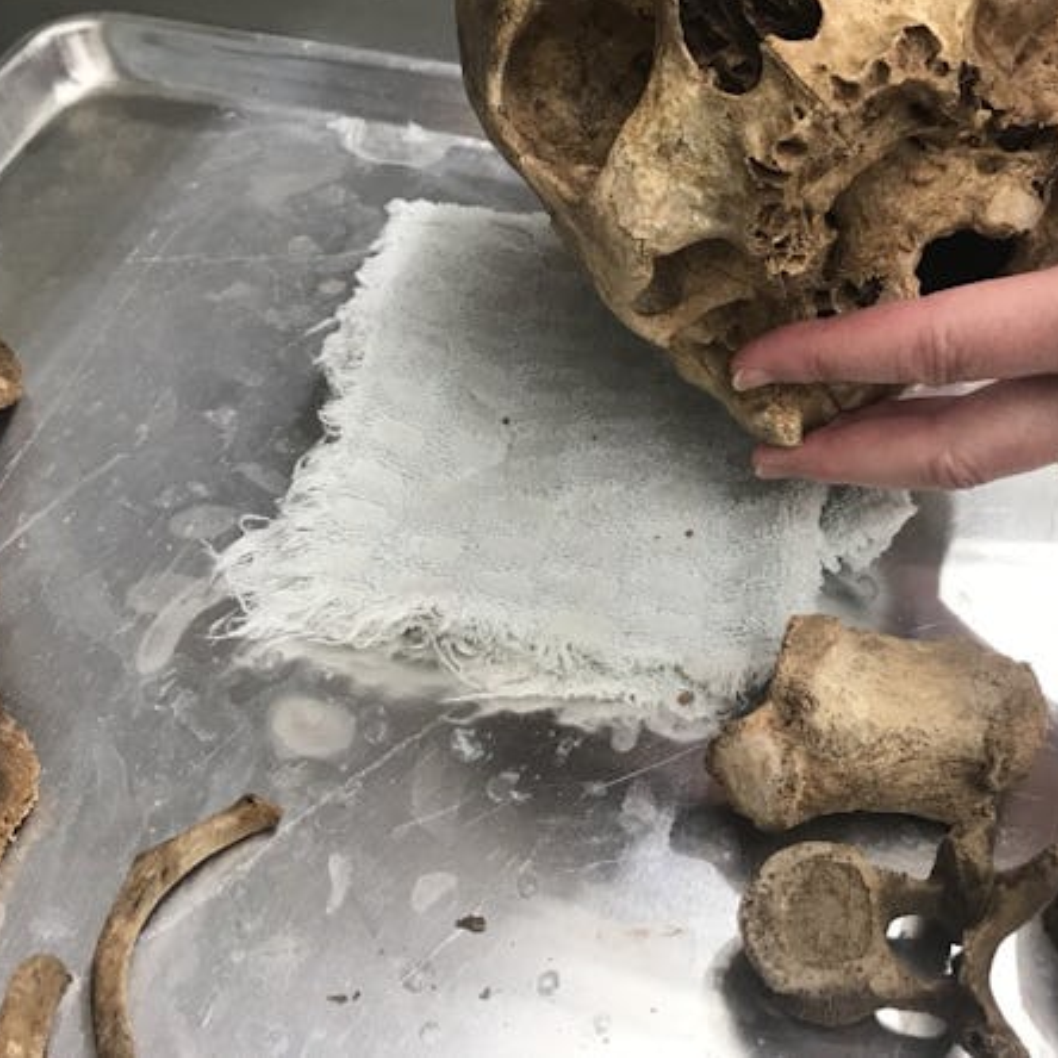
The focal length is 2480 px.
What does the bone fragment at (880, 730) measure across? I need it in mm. 33
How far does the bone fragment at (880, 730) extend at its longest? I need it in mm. 61
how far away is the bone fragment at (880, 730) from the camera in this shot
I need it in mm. 451
